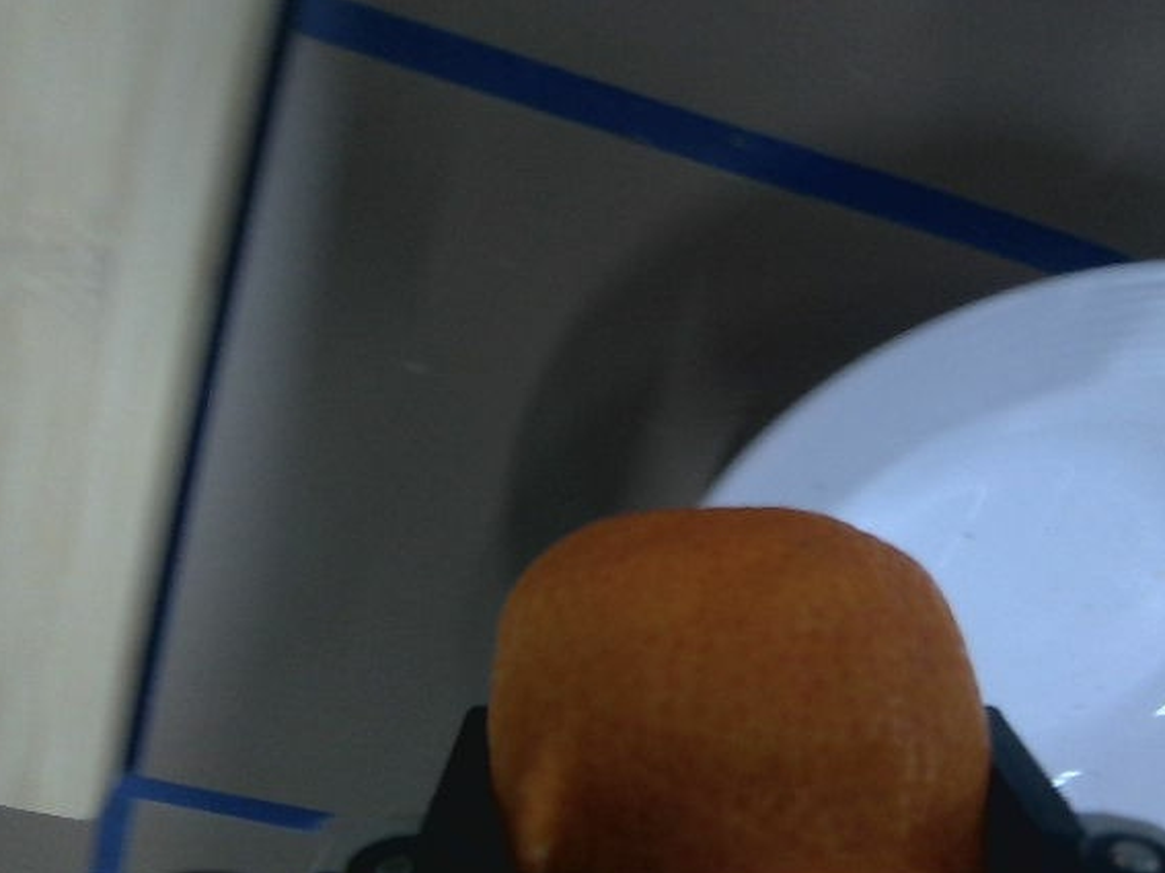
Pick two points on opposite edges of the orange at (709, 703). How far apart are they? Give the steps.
Real size ≈ 7.0 cm
Opposite edges: (492, 703), (981, 703)
Apparent size = 981 − 492 = 489 px
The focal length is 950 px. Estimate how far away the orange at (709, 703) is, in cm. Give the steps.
Depth = focal length × real size / apparent size = 950 × 7.0 / 489 = 13.6 cm
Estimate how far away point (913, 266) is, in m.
0.22
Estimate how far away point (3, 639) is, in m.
0.25
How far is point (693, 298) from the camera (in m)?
0.23
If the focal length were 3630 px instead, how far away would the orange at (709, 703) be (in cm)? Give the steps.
Depth = focal length × real size / apparent size = 3630 × 7.0 / 489 = 52.0 cm
